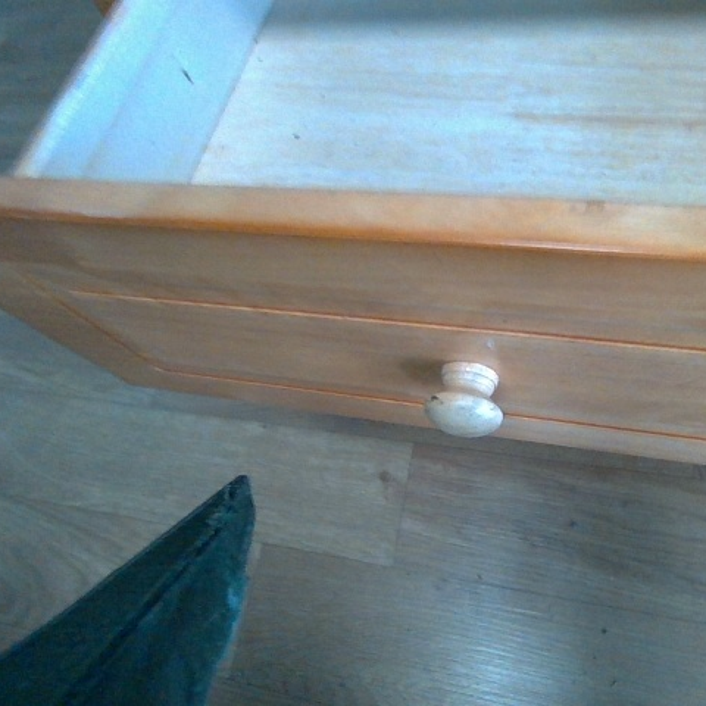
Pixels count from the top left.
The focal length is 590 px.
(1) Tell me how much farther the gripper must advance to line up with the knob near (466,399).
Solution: 7.0 centimeters
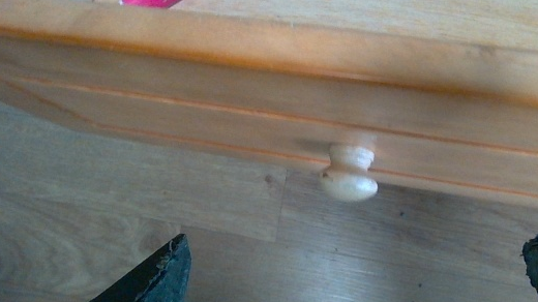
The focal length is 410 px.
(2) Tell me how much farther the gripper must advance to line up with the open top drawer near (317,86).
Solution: 3.0 centimeters
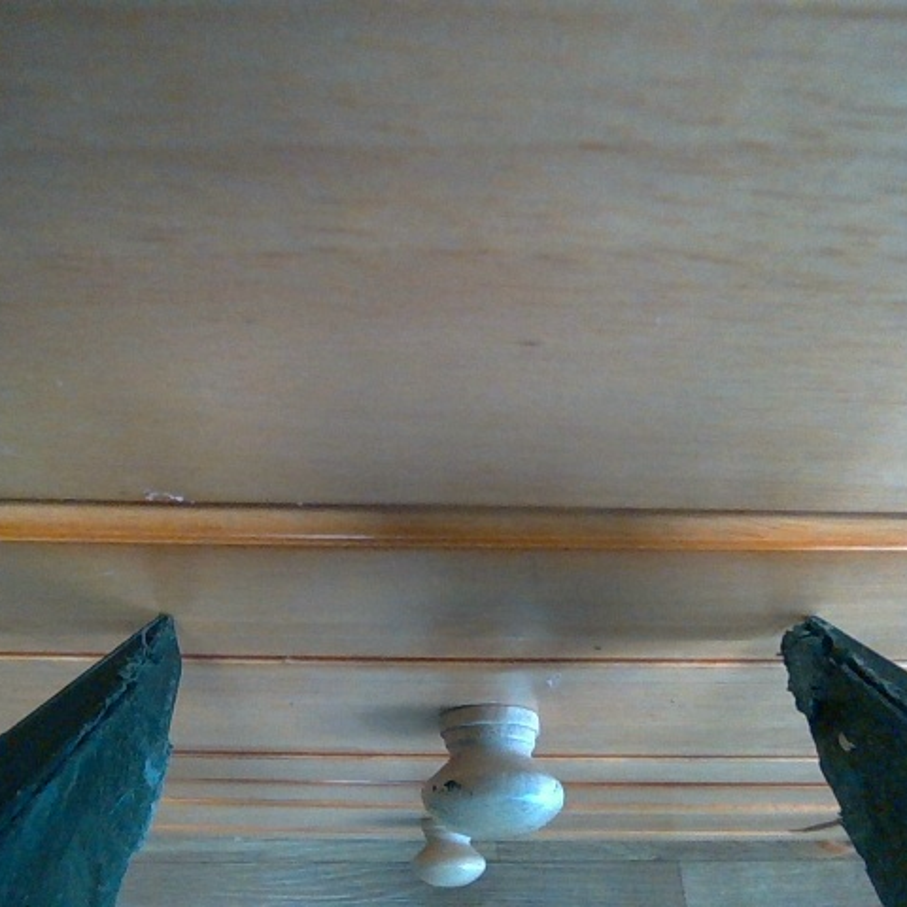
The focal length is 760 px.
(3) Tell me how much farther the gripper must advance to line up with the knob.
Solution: 0.8 centimeters
